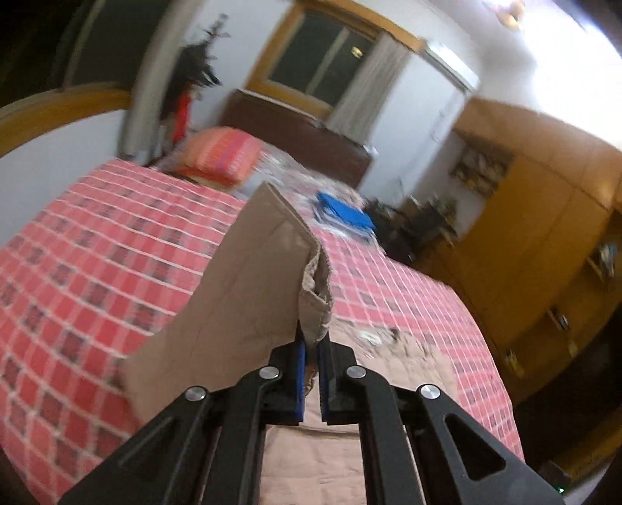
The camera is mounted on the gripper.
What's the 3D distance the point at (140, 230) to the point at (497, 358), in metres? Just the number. 2.11
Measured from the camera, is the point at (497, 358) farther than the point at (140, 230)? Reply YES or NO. YES
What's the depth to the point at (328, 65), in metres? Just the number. 2.00
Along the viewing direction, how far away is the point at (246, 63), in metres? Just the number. 1.88
